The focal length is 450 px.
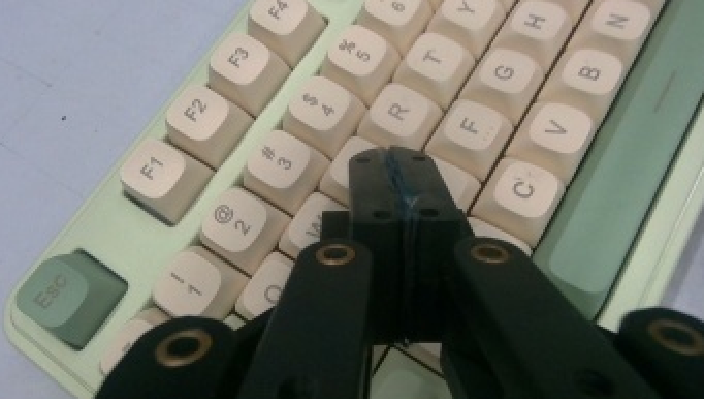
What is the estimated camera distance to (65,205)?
16.5cm

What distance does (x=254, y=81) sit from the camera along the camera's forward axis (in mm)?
124

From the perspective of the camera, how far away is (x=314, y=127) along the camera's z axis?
11.7cm

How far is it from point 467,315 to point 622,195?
0.060 metres

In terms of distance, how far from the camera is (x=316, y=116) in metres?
0.118

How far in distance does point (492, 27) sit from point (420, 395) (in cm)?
10.0

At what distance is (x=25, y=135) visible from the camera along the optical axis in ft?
0.593

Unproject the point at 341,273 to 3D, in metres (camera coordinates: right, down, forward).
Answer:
(-0.002, 0.012, 0.071)

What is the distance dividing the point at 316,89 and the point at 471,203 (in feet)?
0.166

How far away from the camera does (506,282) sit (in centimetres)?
6.9

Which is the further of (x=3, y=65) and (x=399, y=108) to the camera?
(x=3, y=65)

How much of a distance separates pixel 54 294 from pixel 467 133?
4.27 inches

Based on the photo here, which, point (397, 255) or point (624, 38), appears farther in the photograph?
point (624, 38)

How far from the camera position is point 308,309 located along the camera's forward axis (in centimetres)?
6.4

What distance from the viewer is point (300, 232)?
110 mm

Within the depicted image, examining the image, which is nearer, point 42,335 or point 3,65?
point 42,335

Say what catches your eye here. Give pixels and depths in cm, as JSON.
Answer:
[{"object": "keyboard", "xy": [556, 127], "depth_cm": 11.1}]

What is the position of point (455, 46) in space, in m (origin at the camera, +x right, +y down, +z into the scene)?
(0.028, -0.042, 0.123)
